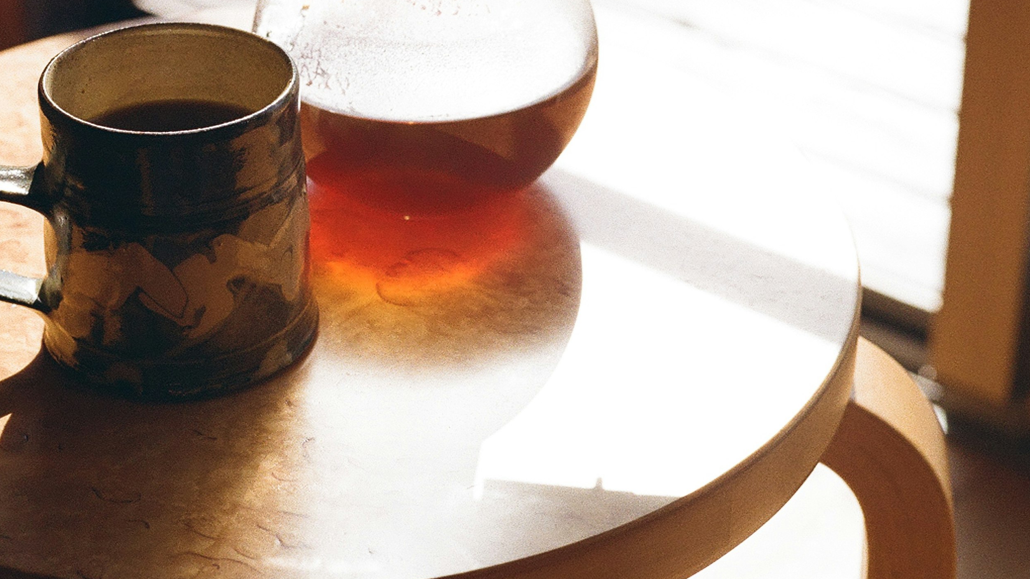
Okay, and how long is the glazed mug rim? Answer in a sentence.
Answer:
The overall length of the glazed mug rim works out to 8.2 cm.
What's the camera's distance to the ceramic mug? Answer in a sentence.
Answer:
In camera coordinates, the ceramic mug has a depth of 72.9 cm.
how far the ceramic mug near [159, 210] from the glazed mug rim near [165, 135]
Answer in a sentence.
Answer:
Measured in 3D, the distance from the ceramic mug near [159, 210] to the glazed mug rim near [165, 135] is 2.5 cm.
